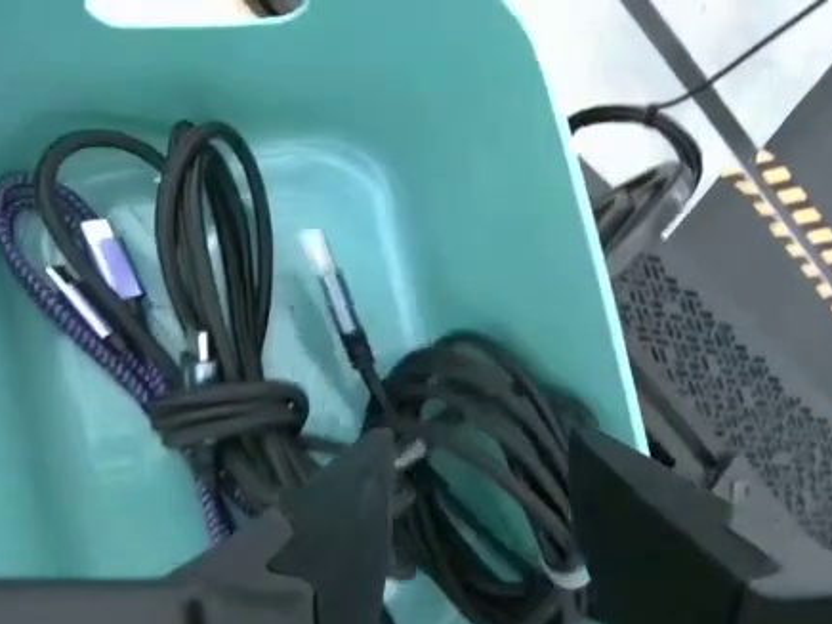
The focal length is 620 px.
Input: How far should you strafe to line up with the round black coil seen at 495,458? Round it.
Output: Right by 1 centimeter.
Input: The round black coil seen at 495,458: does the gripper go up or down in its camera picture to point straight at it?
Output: Down.
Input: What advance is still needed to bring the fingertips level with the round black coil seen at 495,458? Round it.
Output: 4 centimeters.
